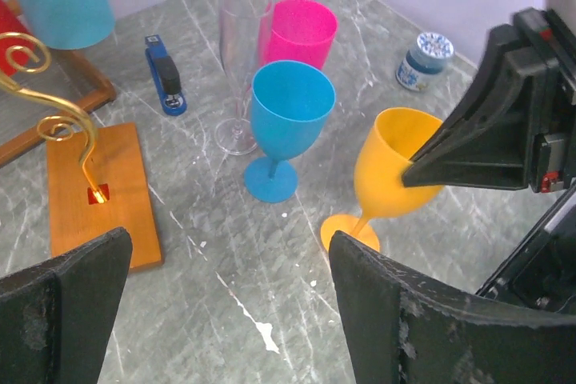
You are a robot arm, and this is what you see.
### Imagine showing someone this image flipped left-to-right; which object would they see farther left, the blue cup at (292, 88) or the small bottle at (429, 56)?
the small bottle

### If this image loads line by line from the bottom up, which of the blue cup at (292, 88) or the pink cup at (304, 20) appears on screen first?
the blue cup

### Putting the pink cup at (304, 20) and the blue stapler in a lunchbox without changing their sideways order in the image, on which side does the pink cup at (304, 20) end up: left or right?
right

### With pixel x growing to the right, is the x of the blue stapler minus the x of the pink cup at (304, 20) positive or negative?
negative

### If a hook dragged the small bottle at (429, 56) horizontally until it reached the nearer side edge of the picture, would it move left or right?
right

